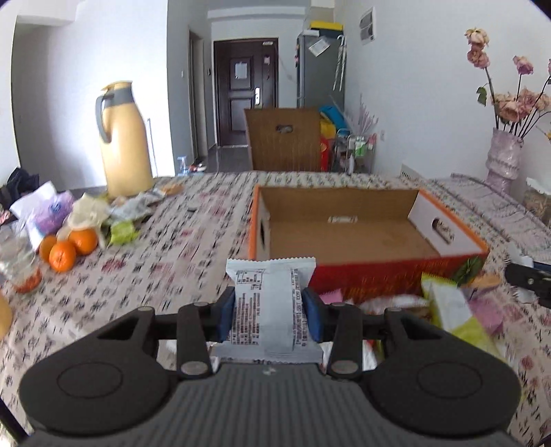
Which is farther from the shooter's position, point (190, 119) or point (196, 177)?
point (190, 119)

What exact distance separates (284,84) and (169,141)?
105.17 inches

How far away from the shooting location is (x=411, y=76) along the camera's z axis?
125.3 cm

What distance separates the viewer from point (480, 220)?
0.486 m

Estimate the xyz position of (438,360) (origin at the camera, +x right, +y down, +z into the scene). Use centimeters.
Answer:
(4.6, 3.6, 5.3)

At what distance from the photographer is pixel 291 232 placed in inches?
17.34

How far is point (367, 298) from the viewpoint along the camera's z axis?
0.281m

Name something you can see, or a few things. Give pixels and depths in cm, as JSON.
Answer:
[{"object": "purple tissue pack", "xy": [52, 213], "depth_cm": 36.4}, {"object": "white snack packet", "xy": [270, 303], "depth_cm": 12.4}, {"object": "open red cardboard box", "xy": [365, 237], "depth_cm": 42.4}, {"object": "tan thermos jug", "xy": [124, 141], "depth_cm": 54.5}]

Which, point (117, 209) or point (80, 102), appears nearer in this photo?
point (117, 209)

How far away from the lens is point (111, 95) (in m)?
0.488

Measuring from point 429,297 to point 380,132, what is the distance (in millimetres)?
1983

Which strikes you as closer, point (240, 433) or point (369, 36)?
point (240, 433)

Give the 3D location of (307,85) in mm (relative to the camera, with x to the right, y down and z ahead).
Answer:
(435, -1728, 2708)

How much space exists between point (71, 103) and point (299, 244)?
3.454 meters

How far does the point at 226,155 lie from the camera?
402.8cm

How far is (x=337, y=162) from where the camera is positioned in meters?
2.294

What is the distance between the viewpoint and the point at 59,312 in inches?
9.86

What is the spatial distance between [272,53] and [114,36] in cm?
287.3
